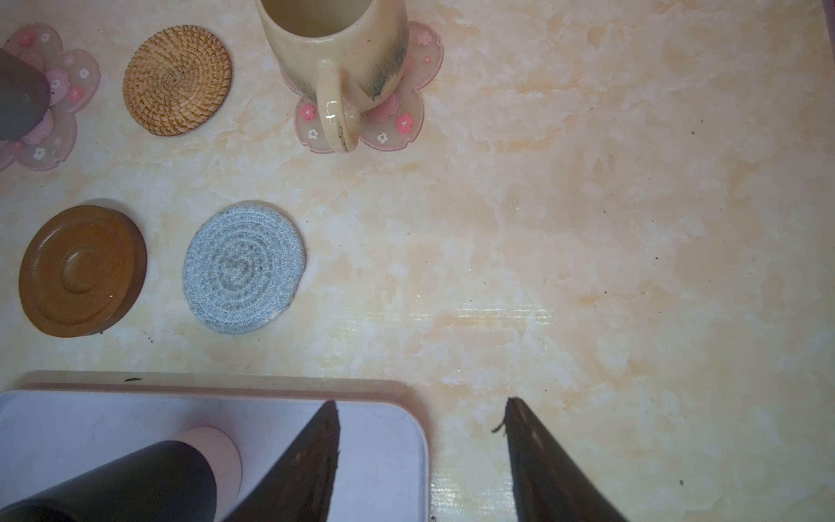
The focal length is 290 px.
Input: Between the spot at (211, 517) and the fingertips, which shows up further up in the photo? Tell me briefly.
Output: In the photo, the fingertips appear further up.
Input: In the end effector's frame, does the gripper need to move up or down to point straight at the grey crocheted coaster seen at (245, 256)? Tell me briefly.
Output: Go down.
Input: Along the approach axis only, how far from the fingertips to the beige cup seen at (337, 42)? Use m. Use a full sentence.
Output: Measured along the approach axis, the fingertips are short of the beige cup seen at (337, 42) by 0.155 meters.
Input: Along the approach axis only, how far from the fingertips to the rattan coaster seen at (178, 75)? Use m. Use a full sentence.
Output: Measured along the approach axis, the fingertips are short of the rattan coaster seen at (178, 75) by 0.265 meters.
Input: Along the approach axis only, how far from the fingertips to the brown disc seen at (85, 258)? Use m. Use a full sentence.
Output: Measured along the approach axis, the fingertips are short of the brown disc seen at (85, 258) by 0.174 meters.
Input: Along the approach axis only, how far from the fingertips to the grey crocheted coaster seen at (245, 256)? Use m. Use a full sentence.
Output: Measured along the approach axis, the fingertips are short of the grey crocheted coaster seen at (245, 256) by 0.163 meters.
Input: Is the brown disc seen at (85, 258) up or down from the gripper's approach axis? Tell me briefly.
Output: Move down.
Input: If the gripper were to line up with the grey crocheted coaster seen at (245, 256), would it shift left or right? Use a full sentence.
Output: In the photo, the grey crocheted coaster seen at (245, 256) is found to the left of the gripper.
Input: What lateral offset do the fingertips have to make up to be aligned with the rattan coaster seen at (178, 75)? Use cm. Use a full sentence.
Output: Centering the tool tip on the rattan coaster seen at (178, 75) calls for a sideways translation of 23.2 centimeters left.
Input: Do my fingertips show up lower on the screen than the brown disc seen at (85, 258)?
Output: Yes.
